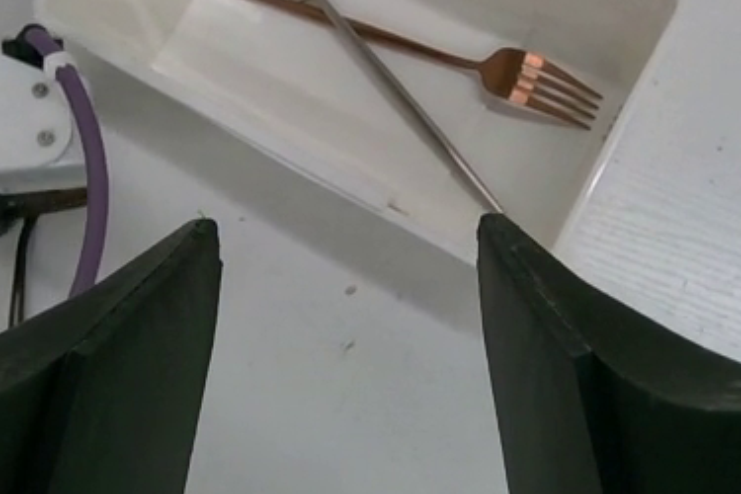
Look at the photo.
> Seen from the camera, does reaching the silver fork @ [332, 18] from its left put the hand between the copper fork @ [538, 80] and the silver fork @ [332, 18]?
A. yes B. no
B
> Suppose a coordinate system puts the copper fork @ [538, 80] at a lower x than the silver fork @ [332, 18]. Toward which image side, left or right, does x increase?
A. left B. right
A
